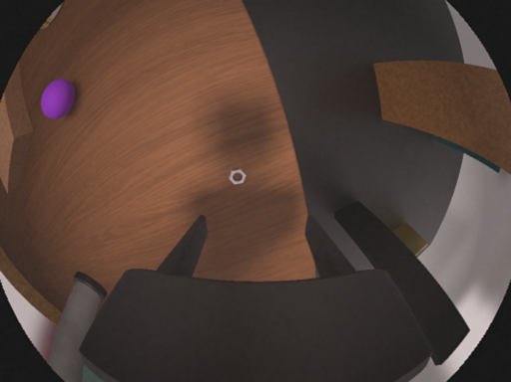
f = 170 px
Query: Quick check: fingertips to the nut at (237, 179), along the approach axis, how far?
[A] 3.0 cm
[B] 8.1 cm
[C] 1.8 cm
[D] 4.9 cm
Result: D
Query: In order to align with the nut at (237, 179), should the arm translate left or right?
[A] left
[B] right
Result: A
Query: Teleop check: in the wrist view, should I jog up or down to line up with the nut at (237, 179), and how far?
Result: 1.6 cm up
